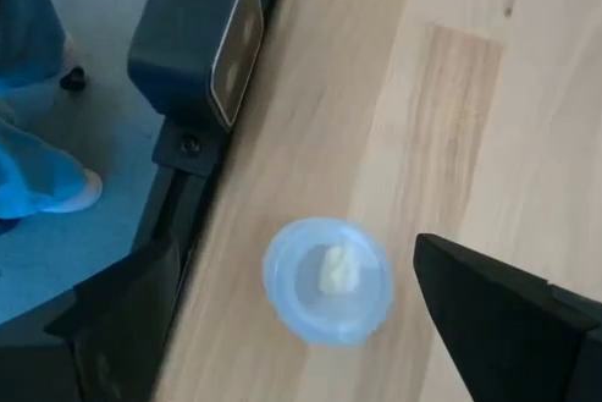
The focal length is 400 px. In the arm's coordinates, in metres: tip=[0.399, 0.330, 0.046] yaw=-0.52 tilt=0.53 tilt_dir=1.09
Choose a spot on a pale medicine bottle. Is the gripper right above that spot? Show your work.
Pale medicine bottle: at (329, 279)
Where the gripper would land: (305, 254)
Gap right in the image ≈ 0.005 m
Gap up in the image ≈ -0.005 m
Image right, in the arm's axes = (cos(yaw), sin(yaw)) = (cos(-0.52), sin(-0.52)) = (0.868, -0.497)
Image up, in the arm's axes = (-sin(yaw), cos(yaw)) = (0.497, 0.868)
Move = gap right × image right + gap up × image up = 0.005 × (0.868, -0.497) + (-0.005) × (0.497, 0.868) = (0.002, -0.007) m
Goal = tip + move = (0.399, 0.330) + (0.002, -0.007) = (0.401, 0.323) m
Length of the move = √(0.002² + (-0.007)²) = 0.007 m
Lined up (within 0.02 m)? 0.007 < 0.02, so yes
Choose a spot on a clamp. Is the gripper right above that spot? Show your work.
Clamp: at (208, 42)
Where the gripper would land: (305, 254)
Gap right in the image ≈ -0.026 m
Gap up in the image ≈ 0.058 m
Image right, in the arm's axes = (cos(yaw), sin(yaw)) = (cos(-0.52), sin(-0.52)) = (0.868, -0.497)
Image up, in the arm's axes = (-sin(yaw), cos(yaw)) = (0.497, 0.868)
Move = gap right × image right + gap up × image up = -0.026 × (0.868, -0.497) + 0.058 × (0.497, 0.868) = (0.006, 0.063) m
Goal = tip + move = (0.399, 0.330) + (0.006, 0.063) = (0.405, 0.393) m
Length of the move = √(0.006² + 0.063²) = 0.063 m
Lined up (within 0.02 m)? 0.063 ≥ 0.02, so no
